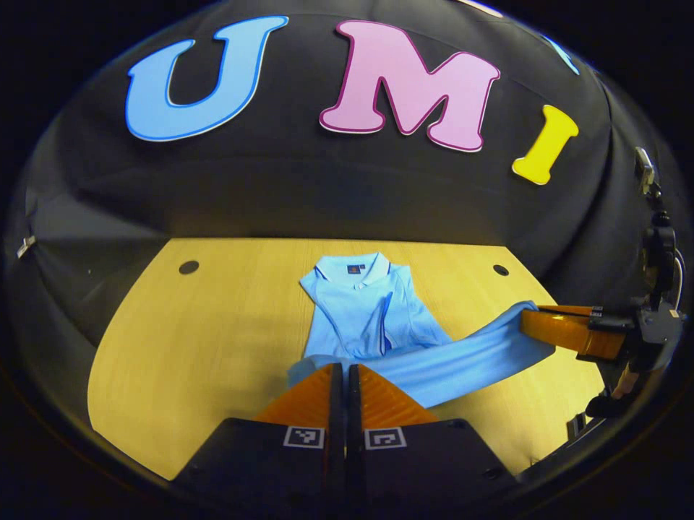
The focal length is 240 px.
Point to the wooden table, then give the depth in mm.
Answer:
(205,339), 311 mm

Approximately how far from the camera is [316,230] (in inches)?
22.03

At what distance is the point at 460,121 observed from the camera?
0.339 meters

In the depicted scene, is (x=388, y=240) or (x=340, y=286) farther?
(x=388, y=240)

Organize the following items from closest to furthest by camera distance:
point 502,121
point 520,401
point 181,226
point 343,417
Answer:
point 343,417, point 520,401, point 502,121, point 181,226

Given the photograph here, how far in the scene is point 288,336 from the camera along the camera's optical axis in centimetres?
34.5

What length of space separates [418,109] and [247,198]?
0.395 meters

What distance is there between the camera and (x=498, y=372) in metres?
0.150

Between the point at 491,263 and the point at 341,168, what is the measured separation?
49.6cm

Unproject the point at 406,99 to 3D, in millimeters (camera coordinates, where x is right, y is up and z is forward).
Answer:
(101, 321, 305)

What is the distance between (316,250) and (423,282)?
0.260m

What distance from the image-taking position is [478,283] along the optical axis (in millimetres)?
495

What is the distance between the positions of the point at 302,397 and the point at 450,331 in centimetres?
35.6

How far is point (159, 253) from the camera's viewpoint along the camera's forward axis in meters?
0.478

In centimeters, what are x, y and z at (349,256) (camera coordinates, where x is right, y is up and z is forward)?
(0.5, 0.8, 53.3)

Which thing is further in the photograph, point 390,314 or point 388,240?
point 388,240

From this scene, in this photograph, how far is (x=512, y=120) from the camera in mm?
324

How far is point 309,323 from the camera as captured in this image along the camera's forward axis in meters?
0.372
